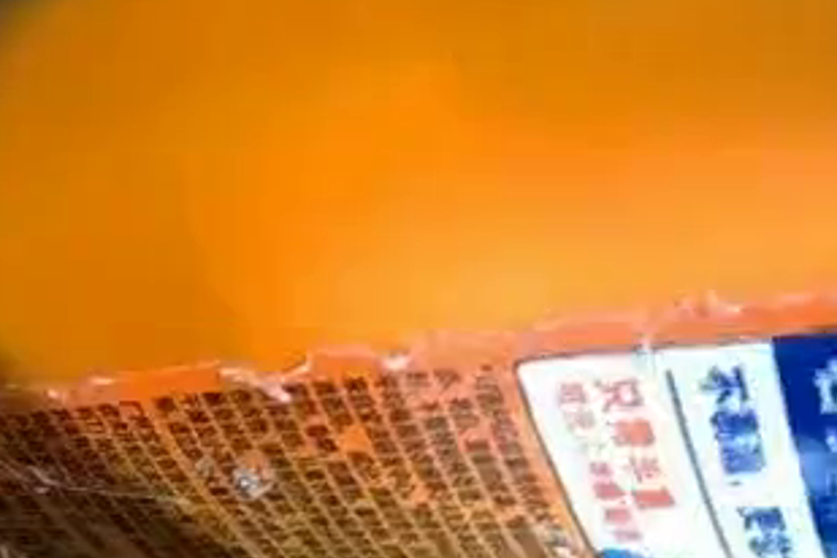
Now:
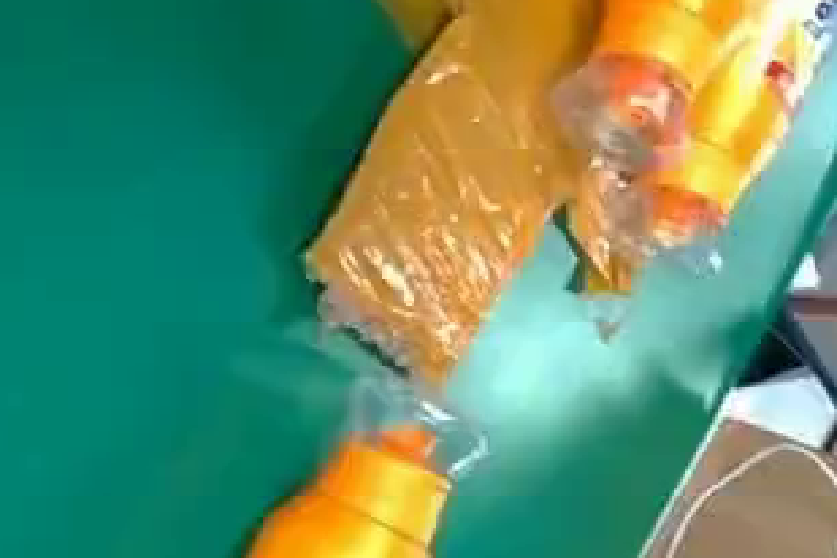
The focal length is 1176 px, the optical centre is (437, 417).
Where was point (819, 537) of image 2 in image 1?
out of view
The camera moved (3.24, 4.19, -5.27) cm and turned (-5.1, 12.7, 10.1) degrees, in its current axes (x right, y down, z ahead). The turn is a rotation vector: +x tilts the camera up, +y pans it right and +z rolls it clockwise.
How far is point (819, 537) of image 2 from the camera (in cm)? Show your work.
Match in image 1: out of view, so can't triangulate
Depth by eye ~ 82.0 cm
